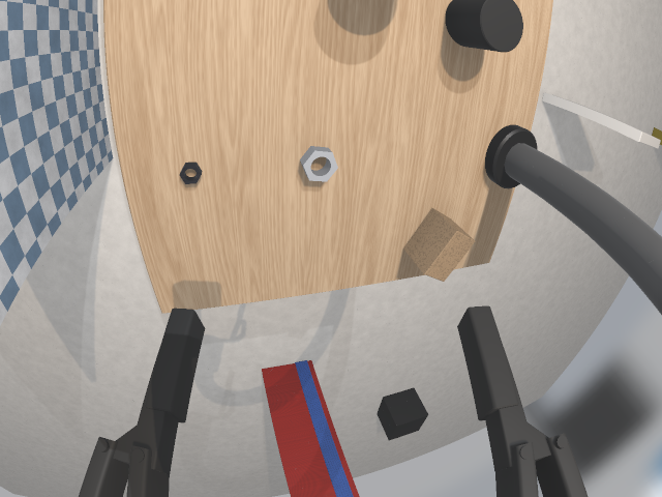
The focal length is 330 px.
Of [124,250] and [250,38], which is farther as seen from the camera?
[124,250]

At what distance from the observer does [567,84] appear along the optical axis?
1.265m

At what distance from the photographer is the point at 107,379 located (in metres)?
1.473

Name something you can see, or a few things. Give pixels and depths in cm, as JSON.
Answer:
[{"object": "cylinder", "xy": [485, 24], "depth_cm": 23.6}, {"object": "box", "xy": [438, 245], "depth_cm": 39.0}, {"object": "nut", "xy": [325, 169], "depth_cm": 33.8}]

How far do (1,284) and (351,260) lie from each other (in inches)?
22.27

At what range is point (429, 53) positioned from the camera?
0.299 metres

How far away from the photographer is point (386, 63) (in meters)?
0.296

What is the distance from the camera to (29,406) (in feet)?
4.660

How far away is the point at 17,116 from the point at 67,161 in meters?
0.237

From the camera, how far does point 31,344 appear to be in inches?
46.88

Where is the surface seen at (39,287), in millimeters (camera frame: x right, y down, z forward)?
(-1294, 172, 1062)

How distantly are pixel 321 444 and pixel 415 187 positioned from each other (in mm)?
1421

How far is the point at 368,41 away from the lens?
27.8 centimetres

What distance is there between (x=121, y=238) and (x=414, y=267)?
1.117 metres

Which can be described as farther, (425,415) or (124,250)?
(425,415)

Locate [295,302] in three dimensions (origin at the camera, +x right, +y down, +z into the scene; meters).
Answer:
(-0.168, 0.255, 1.534)

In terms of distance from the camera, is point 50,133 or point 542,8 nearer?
point 542,8

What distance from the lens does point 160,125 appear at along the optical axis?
26.7 cm
